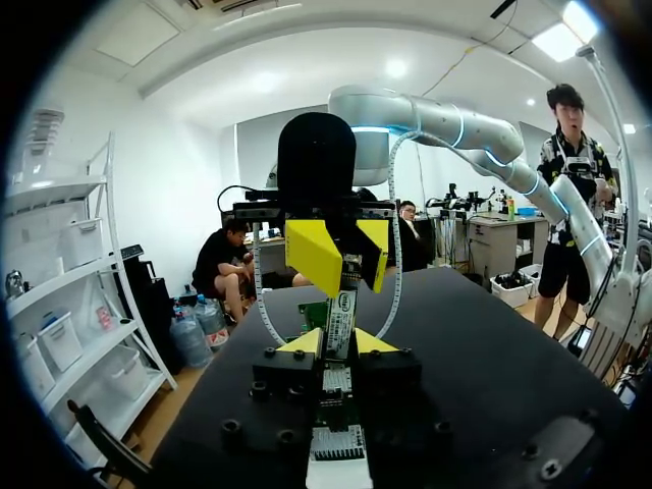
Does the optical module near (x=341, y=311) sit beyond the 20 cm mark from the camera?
nope
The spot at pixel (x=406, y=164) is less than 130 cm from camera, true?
nope
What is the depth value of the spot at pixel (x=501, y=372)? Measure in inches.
8.7 in.
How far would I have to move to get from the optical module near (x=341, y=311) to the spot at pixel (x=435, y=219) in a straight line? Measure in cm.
About 273.5 cm apart.
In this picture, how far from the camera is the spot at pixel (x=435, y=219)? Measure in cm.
Looks like 250.6 cm.
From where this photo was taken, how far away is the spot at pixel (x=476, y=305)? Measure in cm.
Somewhere near 43.5 cm.
